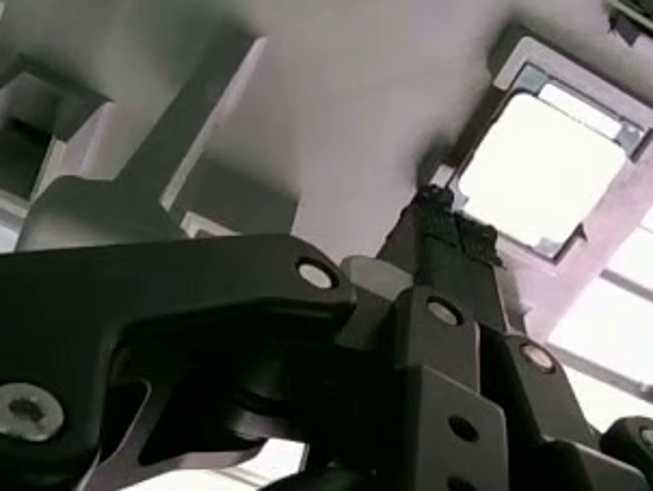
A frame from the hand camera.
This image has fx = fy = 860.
The spot at pixel x=610, y=102 vs the spot at pixel x=14, y=379: is the first one nearer the camera? (Y/N)
N.
How far off is the cpu @ x=550, y=167 from whoever took this picture in millimeters?
273
Order the spot at pixel x=452, y=9 and the spot at pixel x=411, y=232 by distance to the camera: which is closest?
spot at pixel x=411, y=232
Calculate the distance from the spot at pixel x=247, y=163 to the cpu @ x=550, y=167. [millimeters]
101
The spot at pixel x=247, y=163 — depth in millimeters?
298
Identify whichever of the spot at pixel x=228, y=299 and the spot at pixel x=593, y=277 lies farther from the camera.
spot at pixel x=593, y=277
